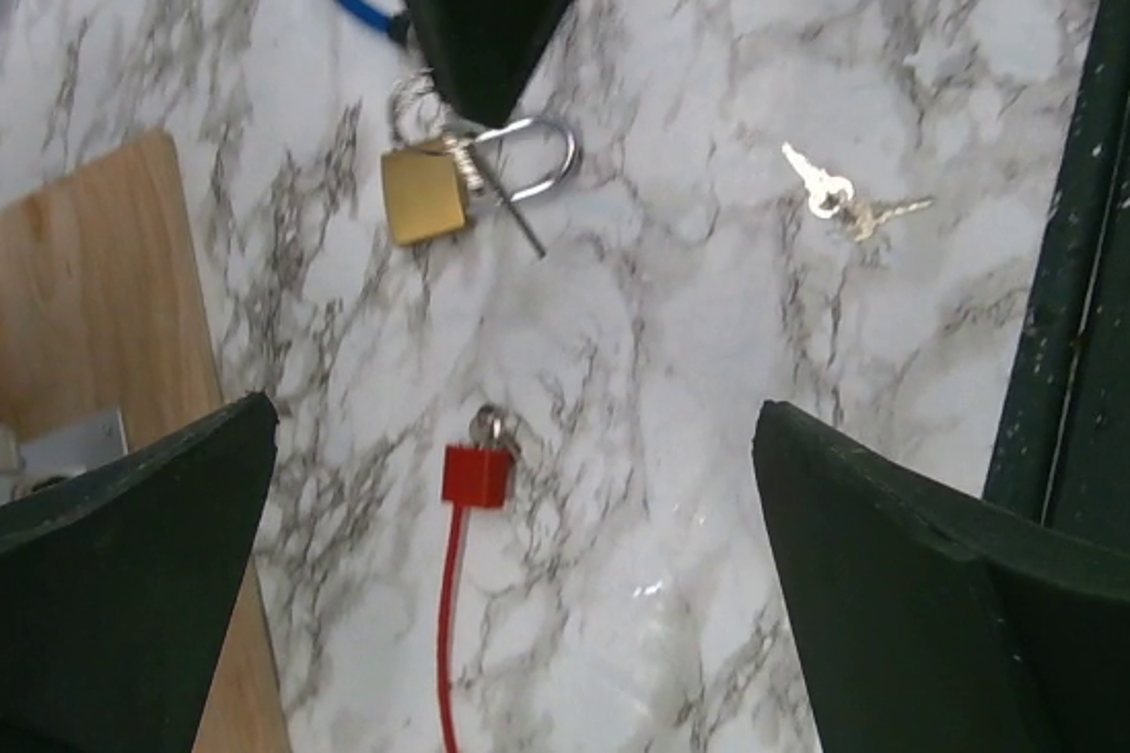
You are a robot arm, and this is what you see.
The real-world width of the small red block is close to 34 mm.
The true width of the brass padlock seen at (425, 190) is 46 mm.
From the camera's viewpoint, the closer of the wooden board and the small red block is the small red block.
